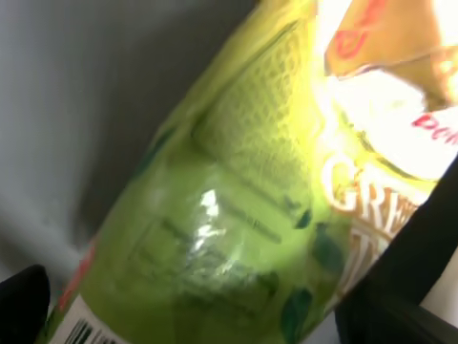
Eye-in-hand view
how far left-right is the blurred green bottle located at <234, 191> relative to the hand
Right by 0.4 in
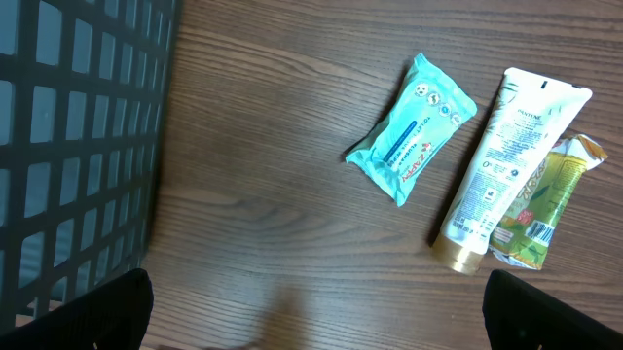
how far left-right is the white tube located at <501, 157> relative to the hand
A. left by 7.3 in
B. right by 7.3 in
B
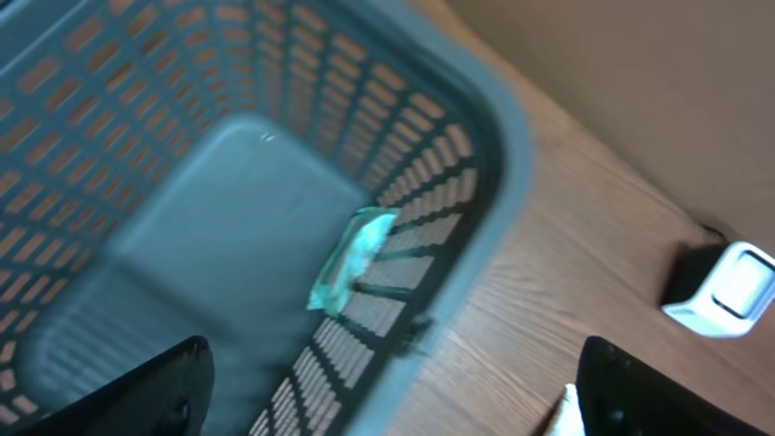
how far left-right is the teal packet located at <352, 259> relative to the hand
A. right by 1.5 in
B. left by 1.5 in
B
